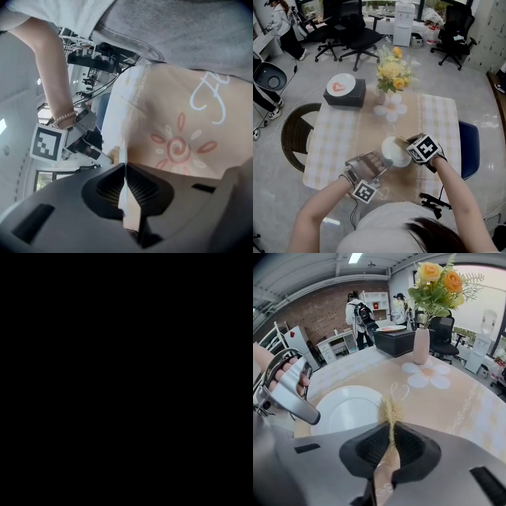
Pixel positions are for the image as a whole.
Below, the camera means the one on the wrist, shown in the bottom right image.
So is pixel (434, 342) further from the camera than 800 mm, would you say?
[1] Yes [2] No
[1]
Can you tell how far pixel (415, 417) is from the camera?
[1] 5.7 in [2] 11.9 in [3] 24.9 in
[1]
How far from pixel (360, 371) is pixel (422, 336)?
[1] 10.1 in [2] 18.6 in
[1]
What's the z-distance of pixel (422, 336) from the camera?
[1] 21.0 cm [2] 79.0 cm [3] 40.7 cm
[1]
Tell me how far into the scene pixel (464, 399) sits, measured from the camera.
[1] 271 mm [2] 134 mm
[2]
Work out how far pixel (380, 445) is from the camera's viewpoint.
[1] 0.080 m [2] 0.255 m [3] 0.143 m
[1]
